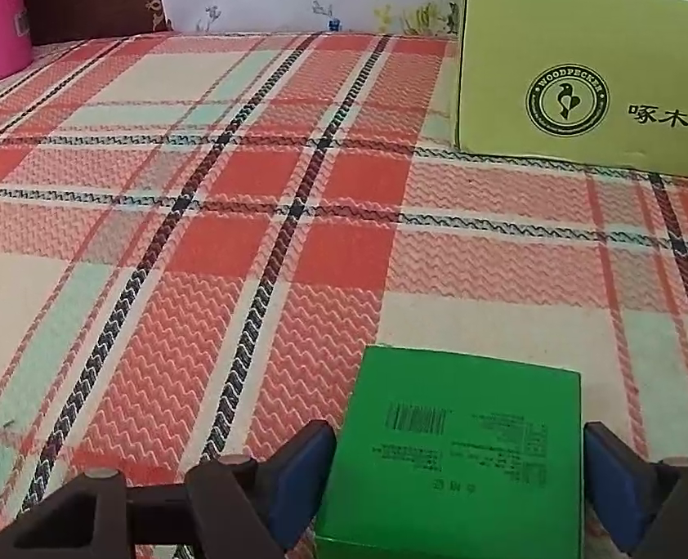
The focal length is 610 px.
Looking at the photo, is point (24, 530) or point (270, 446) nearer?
point (24, 530)

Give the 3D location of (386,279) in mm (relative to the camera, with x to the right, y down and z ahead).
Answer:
(15, 0, 211)

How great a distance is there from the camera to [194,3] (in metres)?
0.428

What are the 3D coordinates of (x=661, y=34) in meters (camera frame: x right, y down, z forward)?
(0.124, -0.101, 0.207)

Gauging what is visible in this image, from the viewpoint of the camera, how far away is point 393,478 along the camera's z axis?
0.420 feet

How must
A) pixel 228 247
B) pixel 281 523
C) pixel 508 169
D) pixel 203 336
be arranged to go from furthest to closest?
1. pixel 508 169
2. pixel 228 247
3. pixel 203 336
4. pixel 281 523

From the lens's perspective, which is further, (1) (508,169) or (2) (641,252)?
(1) (508,169)

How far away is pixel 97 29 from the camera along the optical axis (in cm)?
45.4

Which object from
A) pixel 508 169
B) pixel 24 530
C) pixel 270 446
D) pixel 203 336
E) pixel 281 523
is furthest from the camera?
pixel 508 169

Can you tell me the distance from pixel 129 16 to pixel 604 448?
1.547ft

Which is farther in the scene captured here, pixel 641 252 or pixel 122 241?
pixel 122 241

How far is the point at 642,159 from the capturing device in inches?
9.86

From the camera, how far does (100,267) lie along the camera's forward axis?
22.5 cm

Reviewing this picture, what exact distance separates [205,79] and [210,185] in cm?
11.7

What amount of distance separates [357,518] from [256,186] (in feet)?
0.549

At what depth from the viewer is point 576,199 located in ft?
0.788

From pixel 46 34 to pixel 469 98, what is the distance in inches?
16.30

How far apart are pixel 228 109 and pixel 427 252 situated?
15.2 centimetres

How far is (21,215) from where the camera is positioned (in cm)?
25.5

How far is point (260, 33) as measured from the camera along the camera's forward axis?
414 millimetres

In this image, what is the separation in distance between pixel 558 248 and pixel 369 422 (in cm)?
11.7

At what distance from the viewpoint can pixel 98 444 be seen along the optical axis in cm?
16.7

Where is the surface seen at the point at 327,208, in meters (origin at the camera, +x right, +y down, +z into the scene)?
(-0.007, -0.028, 0.242)
